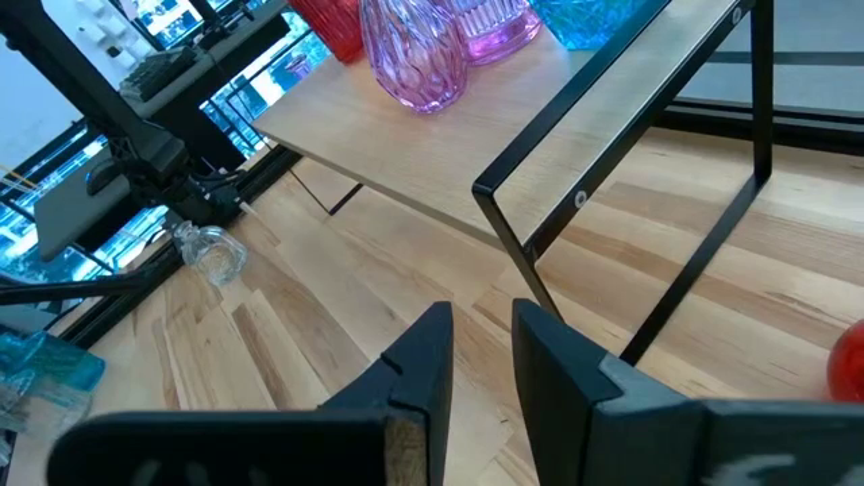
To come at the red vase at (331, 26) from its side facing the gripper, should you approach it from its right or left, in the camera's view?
right
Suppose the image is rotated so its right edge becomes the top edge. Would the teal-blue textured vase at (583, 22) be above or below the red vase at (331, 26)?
above
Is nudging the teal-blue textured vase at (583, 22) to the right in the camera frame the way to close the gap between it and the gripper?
no
